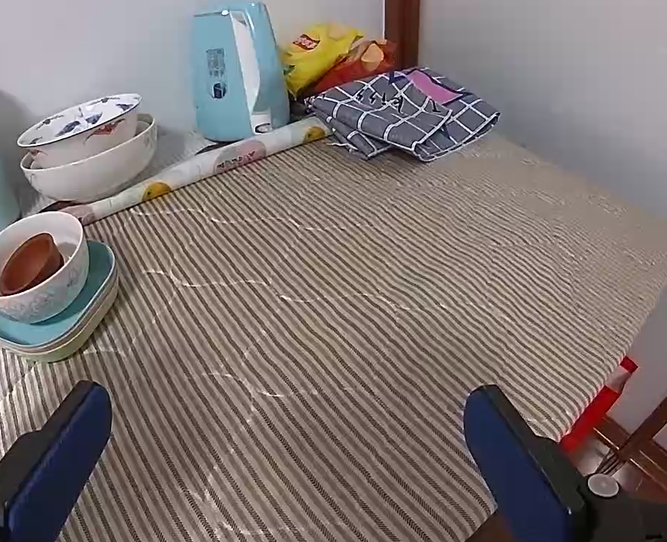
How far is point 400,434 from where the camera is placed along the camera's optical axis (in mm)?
325

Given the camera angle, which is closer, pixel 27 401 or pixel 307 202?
pixel 27 401

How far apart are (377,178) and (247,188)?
0.171 meters

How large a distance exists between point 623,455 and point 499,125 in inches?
33.64

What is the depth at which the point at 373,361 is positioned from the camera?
37.4 cm

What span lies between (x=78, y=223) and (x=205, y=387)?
7.84 inches

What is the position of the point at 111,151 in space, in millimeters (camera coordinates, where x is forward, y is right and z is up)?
(471, -256, 140)

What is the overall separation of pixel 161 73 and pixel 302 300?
18.60 inches

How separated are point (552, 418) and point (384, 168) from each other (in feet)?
1.302

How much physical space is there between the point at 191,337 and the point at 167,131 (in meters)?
0.457

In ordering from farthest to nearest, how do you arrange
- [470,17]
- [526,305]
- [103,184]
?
1. [470,17]
2. [103,184]
3. [526,305]

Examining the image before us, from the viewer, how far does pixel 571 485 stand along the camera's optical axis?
7.3 centimetres

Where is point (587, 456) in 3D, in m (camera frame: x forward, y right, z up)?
(1.001, 0.683, -0.488)

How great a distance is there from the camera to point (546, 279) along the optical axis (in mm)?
454

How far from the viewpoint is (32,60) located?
0.494 metres

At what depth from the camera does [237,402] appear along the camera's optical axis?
13.27 inches

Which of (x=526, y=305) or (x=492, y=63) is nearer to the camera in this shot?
(x=526, y=305)

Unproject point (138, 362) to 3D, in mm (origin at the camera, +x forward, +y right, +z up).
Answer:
(362, -167, -81)

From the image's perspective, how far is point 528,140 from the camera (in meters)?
0.793

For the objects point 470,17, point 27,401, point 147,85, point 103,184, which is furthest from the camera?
point 470,17

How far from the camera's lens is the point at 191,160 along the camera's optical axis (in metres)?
0.571

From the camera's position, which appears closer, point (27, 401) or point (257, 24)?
point (27, 401)

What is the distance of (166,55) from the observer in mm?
630
